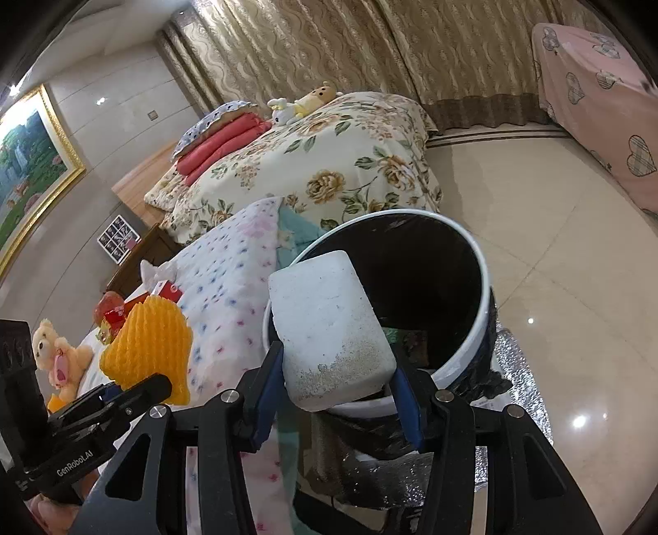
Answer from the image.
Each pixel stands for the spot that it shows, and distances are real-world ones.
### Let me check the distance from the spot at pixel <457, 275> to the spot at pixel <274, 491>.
about 9.3 inches

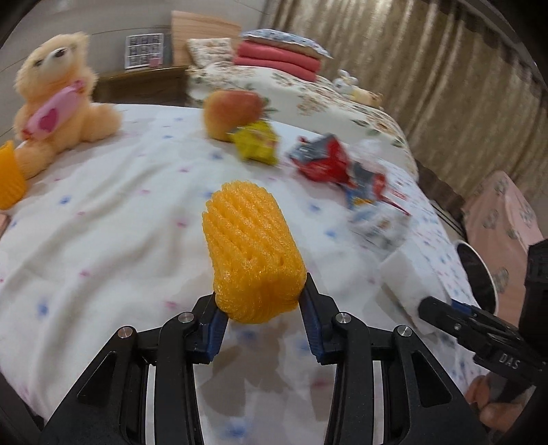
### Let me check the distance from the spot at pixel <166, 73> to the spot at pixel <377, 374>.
about 54.8 inches

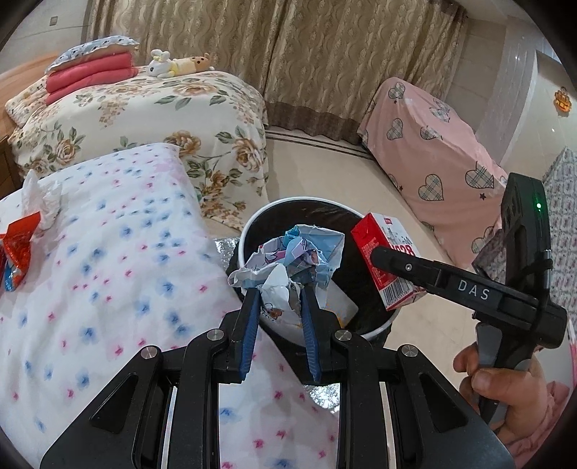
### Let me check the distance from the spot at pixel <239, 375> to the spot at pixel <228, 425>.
about 3.3 inches

